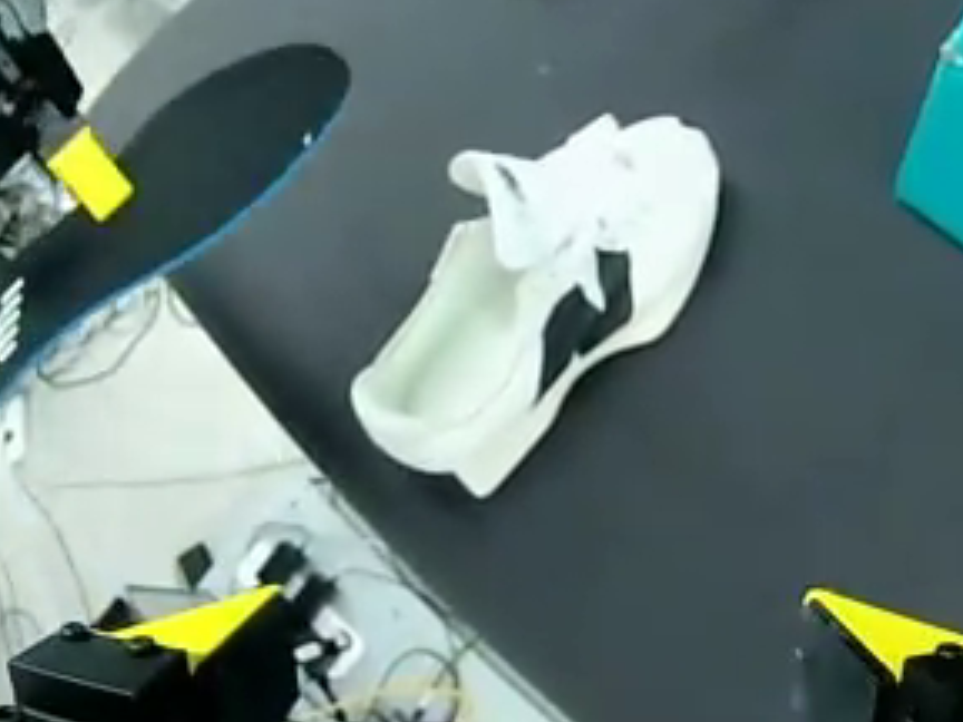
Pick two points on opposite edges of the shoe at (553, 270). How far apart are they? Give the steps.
Physical size ≈ 24.6 cm
Edge pixels: (458, 484), (620, 121)
Size in the image = √((620 - 458)² + (484 - 121)²) = 398 px
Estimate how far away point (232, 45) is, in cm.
66.9
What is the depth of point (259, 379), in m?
0.522
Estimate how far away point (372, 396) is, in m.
0.384
